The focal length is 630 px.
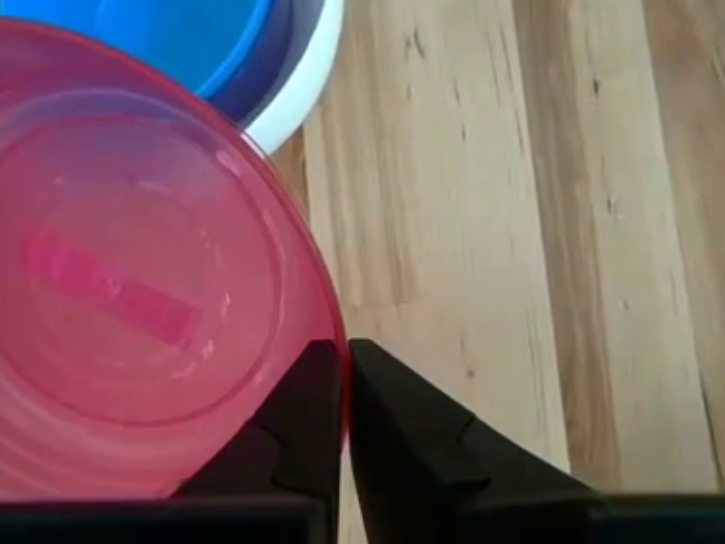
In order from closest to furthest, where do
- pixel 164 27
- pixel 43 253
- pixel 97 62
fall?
1. pixel 97 62
2. pixel 43 253
3. pixel 164 27

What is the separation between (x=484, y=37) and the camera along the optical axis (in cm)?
24.8

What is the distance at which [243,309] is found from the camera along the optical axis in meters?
0.13

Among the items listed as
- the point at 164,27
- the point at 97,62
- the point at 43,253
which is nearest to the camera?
the point at 97,62

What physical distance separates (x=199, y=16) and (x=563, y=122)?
0.504 ft

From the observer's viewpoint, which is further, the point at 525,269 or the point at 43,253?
the point at 525,269

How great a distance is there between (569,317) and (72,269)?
0.17 m

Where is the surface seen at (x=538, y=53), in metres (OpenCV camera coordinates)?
(0.066, -0.083, 0.243)

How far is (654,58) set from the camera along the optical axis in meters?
0.23

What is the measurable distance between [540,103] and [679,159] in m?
0.05

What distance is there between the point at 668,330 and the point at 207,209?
171mm

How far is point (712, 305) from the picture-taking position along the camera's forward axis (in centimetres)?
22.4

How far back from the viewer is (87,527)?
33 mm

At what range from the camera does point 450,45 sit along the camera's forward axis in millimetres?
250

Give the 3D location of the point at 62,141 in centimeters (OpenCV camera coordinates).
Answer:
(-6.2, -2.7, 12.2)

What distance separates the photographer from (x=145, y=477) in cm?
13.5

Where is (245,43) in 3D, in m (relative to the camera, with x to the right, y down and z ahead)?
(-0.040, -0.078, 0.208)

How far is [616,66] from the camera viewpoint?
23.7 centimetres

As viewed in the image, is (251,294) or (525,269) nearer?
(251,294)

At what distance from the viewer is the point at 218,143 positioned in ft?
0.40

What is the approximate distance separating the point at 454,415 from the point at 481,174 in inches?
7.03

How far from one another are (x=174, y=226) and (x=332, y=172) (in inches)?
5.27

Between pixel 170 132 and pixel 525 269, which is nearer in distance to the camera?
pixel 170 132
